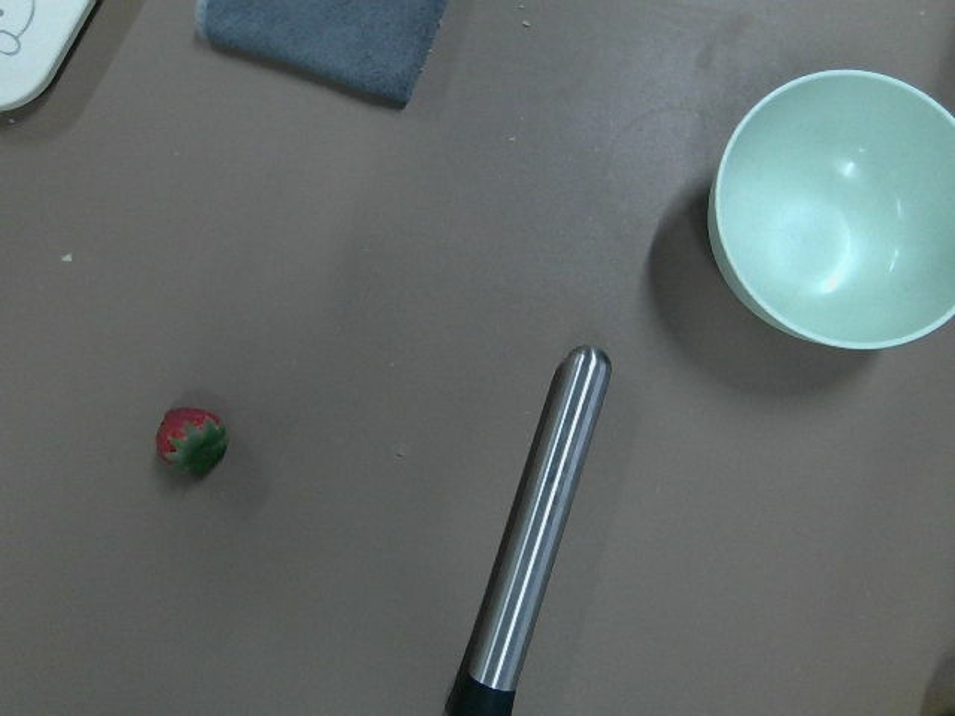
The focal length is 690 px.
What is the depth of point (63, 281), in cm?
36.4
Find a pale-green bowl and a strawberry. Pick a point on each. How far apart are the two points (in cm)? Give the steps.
Pale-green bowl: at (833, 193), depth ≈ 36.6 cm
Strawberry: at (190, 436), depth ≈ 33.0 cm
Gap across the image ≈ 35.0 cm
Depth gap = 36.6 − 33.0 = 3.6 cm
Distance = √(gap across the image² + depth gap²) = √(35.0² + 3.6²) = 35.2 cm
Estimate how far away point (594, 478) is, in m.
0.36
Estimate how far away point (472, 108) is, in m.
0.38
